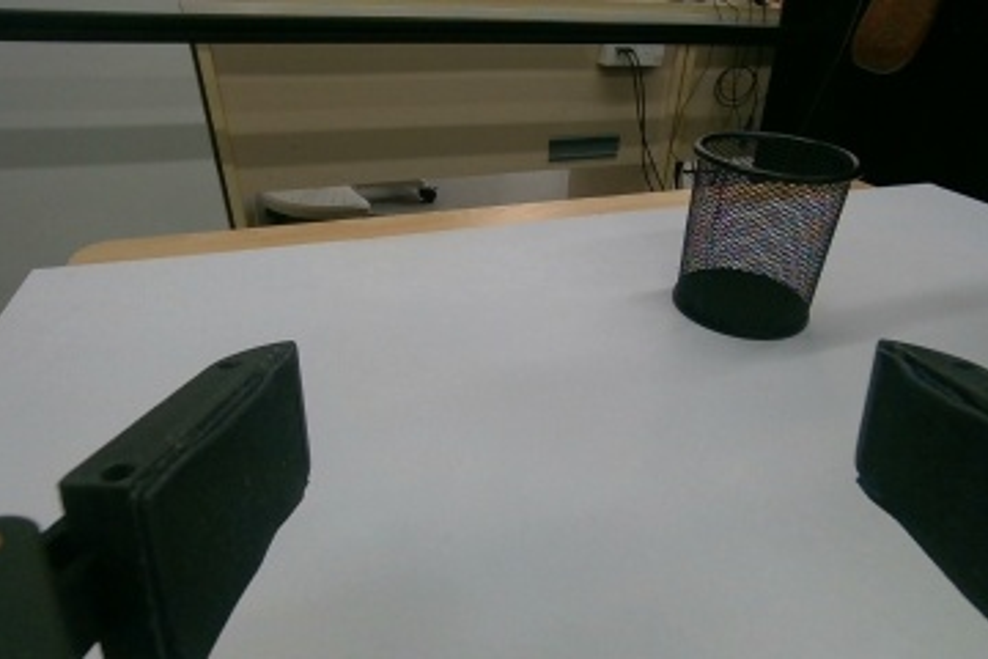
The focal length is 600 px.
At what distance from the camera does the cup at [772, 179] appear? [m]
0.300m
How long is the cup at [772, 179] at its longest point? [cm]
12.3cm
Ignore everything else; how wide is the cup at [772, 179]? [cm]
7.6cm
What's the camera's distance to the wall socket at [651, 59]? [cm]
153.1cm
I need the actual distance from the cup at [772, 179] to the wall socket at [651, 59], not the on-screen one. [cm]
139.7cm
